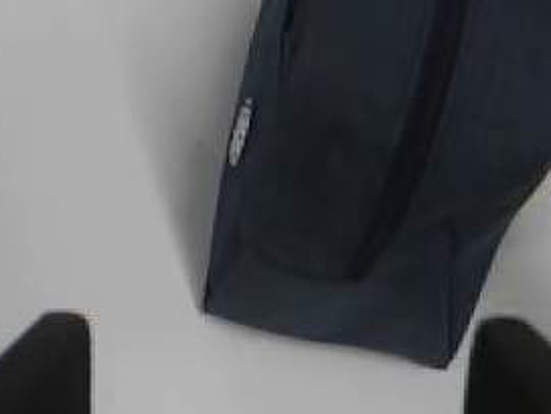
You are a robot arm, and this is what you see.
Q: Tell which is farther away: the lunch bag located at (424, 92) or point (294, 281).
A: Point (294, 281)
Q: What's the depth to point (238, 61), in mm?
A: About 555 mm
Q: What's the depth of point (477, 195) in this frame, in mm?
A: About 363 mm
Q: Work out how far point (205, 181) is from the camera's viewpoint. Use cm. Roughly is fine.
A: About 51 cm
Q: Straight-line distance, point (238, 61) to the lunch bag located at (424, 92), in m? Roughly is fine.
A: About 0.23 m
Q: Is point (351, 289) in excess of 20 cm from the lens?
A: Yes
